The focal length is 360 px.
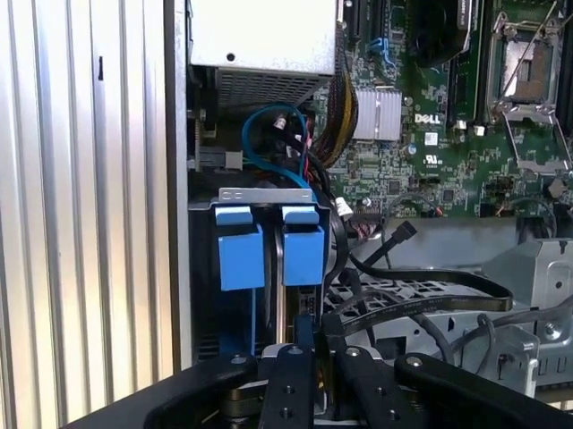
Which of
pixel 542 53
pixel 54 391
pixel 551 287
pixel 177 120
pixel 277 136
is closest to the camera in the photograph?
pixel 177 120

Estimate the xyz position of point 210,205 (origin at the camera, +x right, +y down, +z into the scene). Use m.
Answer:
(-0.035, -0.006, 0.163)

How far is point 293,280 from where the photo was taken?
0.173 metres

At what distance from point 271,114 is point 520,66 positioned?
26.8 centimetres

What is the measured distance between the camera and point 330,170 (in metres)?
0.312

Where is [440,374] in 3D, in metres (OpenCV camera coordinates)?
(0.042, 0.043, 0.096)

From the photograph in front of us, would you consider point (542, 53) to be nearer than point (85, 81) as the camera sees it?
No

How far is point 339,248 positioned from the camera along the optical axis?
213mm

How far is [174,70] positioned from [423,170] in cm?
25.9

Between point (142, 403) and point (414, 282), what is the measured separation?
0.292 metres

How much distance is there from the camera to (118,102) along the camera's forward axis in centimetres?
29.0

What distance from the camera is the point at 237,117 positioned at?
0.801 feet

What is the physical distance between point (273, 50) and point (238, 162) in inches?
3.13

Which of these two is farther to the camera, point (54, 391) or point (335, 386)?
point (54, 391)

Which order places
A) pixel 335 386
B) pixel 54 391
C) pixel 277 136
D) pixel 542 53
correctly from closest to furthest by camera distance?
1. pixel 335 386
2. pixel 277 136
3. pixel 54 391
4. pixel 542 53

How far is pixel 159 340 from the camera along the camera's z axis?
322mm

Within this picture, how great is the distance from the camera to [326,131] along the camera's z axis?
9.56 inches

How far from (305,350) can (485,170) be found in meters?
0.311

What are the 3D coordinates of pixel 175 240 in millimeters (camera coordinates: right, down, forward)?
(-47, 9, 149)

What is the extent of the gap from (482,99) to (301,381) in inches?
13.04

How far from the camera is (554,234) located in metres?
0.374

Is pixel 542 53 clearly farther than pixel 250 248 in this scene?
Yes

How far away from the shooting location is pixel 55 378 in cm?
30.4
